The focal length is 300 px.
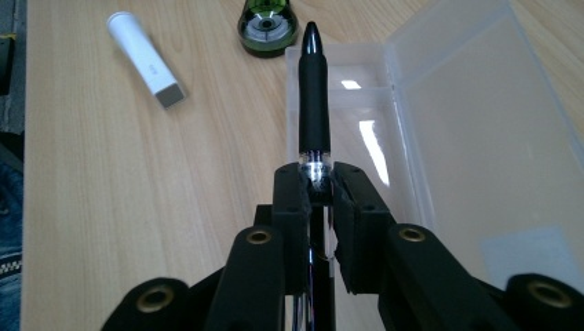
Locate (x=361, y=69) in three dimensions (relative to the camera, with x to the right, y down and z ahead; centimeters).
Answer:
(5.4, -7.4, 23.1)

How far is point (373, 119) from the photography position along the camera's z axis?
0.21m

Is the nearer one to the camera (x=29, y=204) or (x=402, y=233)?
(x=402, y=233)

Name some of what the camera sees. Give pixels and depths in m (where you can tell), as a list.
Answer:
- clear plastic case (475, 130)
- black pen (314, 97): 0.108 m

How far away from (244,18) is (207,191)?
14.5 centimetres

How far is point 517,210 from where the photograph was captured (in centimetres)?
16.9

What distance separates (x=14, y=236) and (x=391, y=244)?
28.4 centimetres

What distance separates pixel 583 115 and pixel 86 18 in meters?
0.41

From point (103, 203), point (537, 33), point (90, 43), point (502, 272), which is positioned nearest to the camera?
point (502, 272)

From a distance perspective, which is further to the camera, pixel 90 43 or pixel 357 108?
pixel 90 43

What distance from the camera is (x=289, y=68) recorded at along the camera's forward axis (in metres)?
0.23

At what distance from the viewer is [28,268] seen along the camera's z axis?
179mm

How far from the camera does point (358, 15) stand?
0.26m

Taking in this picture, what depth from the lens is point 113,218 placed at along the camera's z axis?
0.19 metres

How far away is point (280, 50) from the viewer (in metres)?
0.24

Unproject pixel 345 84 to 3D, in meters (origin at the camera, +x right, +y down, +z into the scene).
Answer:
(0.040, -0.061, 0.226)

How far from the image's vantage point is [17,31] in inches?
47.47

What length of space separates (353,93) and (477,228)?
0.12m
